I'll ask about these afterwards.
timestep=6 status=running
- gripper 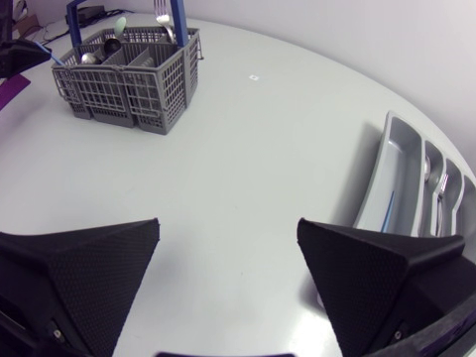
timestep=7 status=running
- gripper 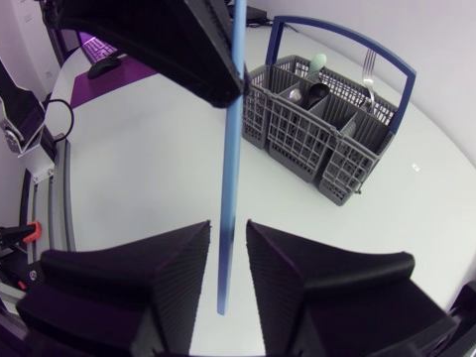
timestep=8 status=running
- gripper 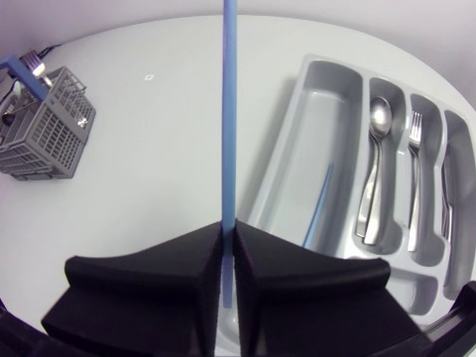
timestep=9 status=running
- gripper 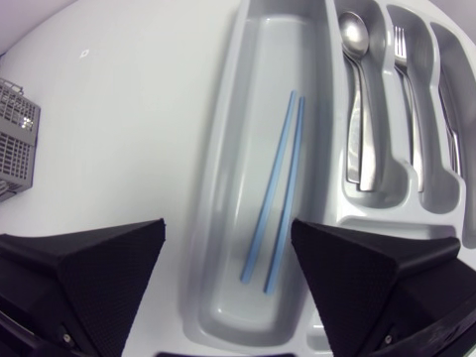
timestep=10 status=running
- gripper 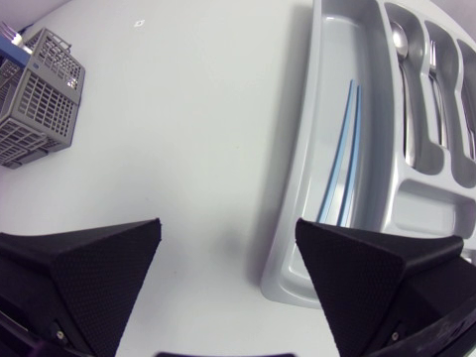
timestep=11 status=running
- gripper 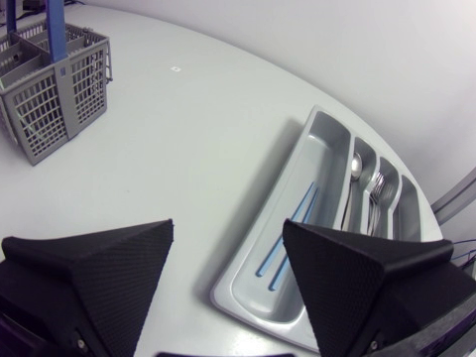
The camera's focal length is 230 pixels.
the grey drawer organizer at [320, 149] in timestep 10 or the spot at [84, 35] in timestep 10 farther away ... The spot at [84, 35] in timestep 10
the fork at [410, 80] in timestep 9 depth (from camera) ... 185 millimeters
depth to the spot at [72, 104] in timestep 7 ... 486 millimeters
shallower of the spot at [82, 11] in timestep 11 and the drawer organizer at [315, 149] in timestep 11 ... The drawer organizer at [315, 149] in timestep 11
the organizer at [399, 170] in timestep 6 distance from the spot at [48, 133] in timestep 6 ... 660 millimeters
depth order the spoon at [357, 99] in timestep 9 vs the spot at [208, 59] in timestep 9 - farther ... The spot at [208, 59] in timestep 9
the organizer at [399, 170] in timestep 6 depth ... 338 millimeters
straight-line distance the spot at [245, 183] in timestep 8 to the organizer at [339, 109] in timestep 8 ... 174 millimeters
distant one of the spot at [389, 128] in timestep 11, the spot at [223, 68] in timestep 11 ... The spot at [389, 128] in timestep 11
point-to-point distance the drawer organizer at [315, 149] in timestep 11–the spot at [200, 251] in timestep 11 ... 279 millimeters
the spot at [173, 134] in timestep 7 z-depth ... 404 millimeters
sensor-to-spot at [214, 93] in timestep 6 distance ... 394 millimeters
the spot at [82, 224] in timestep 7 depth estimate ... 289 millimeters
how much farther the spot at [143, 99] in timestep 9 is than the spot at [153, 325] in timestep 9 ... 48 millimeters
